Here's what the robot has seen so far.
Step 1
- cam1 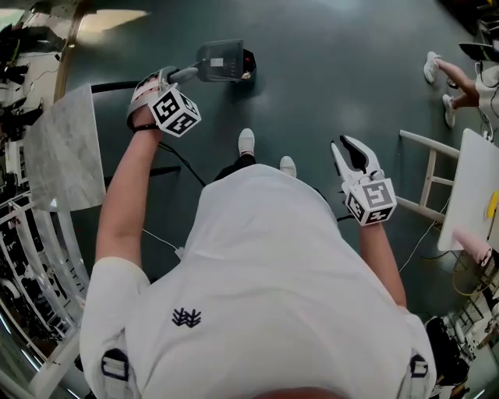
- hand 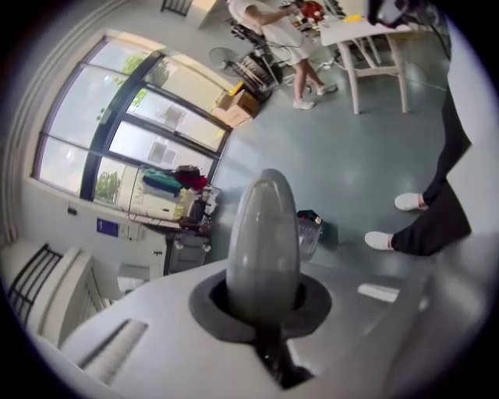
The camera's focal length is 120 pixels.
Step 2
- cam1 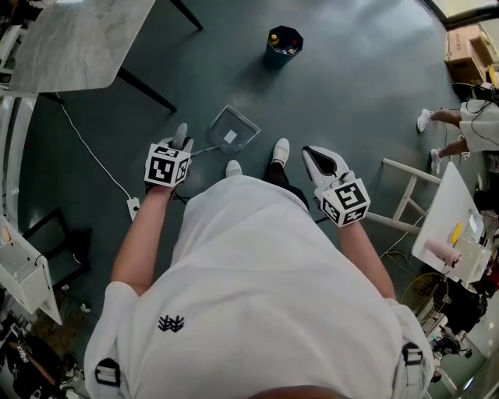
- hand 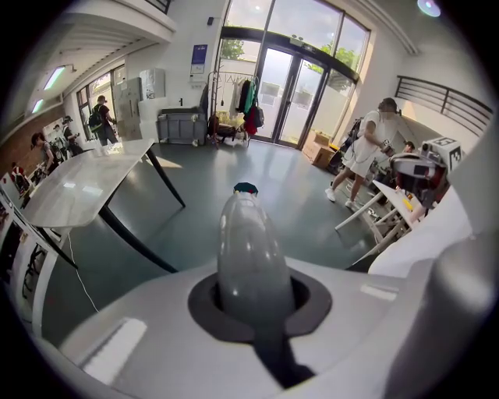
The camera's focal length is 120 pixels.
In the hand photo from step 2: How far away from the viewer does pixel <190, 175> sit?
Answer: The picture puts pixel <190, 175> at a depth of 1.48 m.
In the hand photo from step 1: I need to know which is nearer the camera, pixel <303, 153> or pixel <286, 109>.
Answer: Of pixel <303, 153> and pixel <286, 109>, the shallower in depth is pixel <303, 153>.
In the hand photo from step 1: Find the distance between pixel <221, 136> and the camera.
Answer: The camera is separated from pixel <221, 136> by 2.58 m.
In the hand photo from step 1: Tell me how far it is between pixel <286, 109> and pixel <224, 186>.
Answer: The Euclidean distance from pixel <286, 109> to pixel <224, 186> measures 1.66 m.
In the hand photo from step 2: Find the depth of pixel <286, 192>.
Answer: In camera coordinates, pixel <286, 192> has a depth of 1.59 m.
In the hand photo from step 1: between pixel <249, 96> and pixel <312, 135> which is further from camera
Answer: Of pixel <249, 96> and pixel <312, 135>, the camera is farther from pixel <249, 96>.
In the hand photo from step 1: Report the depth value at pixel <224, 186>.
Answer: The estimated depth of pixel <224, 186> from the camera is 2.17 m.
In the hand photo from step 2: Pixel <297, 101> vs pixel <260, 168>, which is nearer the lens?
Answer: Of pixel <297, 101> and pixel <260, 168>, nearest the camera position is pixel <260, 168>.
